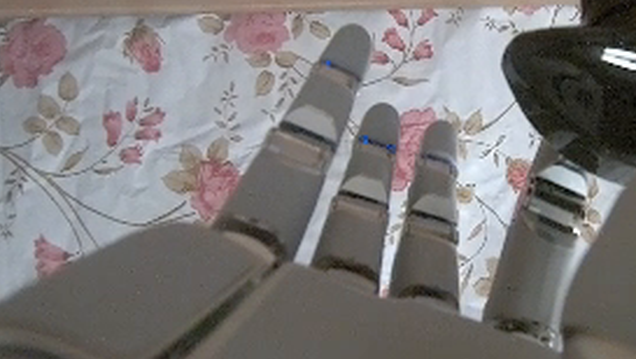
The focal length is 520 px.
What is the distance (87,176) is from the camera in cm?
57.7

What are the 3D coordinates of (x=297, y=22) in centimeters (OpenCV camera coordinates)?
(-1.5, -15.1, 57.2)

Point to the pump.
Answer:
[623, 22]

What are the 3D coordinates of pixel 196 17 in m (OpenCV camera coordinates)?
(-0.110, -0.150, 0.583)

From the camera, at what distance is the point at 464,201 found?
533 mm

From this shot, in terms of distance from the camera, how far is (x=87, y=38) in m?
0.591

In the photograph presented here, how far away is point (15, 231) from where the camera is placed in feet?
1.885

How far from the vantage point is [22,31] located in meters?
0.598

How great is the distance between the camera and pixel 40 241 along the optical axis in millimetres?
572

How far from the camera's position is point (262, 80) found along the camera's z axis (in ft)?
1.876

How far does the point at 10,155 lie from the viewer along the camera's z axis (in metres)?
0.584

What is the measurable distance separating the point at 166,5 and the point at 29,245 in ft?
0.779

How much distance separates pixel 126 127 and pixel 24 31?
0.123 m

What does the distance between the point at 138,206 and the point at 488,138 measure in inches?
13.71
